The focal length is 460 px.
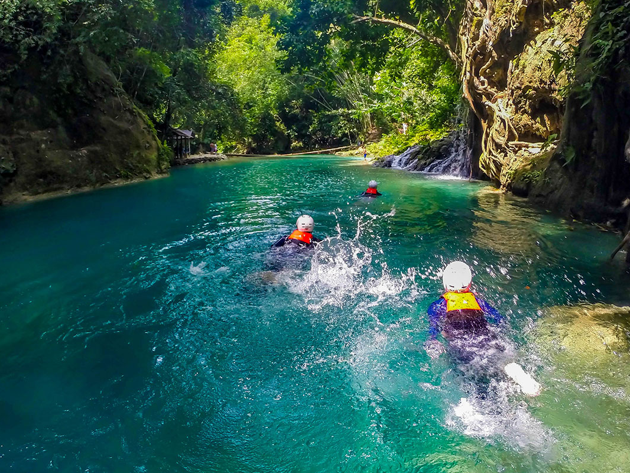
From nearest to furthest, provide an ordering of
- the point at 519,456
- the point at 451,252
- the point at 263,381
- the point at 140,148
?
the point at 519,456 → the point at 263,381 → the point at 451,252 → the point at 140,148

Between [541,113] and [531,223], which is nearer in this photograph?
[531,223]

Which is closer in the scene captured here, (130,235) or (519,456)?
(519,456)

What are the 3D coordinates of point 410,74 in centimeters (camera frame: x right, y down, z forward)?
(554, -942, 2657)

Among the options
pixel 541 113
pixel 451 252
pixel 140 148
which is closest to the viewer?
pixel 451 252

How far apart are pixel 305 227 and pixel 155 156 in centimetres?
1836

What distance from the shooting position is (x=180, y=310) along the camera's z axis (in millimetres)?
6553

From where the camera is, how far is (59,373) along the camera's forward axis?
495cm

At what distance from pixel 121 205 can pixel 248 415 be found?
12.7 metres

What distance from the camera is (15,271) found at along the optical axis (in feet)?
27.3

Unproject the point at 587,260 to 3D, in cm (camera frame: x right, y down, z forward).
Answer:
(480, 42, 802)

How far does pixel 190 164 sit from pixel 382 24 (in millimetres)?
15870

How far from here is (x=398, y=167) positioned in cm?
2685

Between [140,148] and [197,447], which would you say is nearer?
[197,447]

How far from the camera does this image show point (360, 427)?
13.0ft

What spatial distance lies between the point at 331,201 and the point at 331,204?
0.63m

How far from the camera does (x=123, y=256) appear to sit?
9144 mm

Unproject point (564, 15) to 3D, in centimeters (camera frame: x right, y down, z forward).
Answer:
(714, -631, 1303)

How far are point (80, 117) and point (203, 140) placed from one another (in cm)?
1939

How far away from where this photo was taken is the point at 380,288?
7.01 m

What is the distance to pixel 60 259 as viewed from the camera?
29.5ft

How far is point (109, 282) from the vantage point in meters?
7.68

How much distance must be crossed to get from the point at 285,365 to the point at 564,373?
281 centimetres
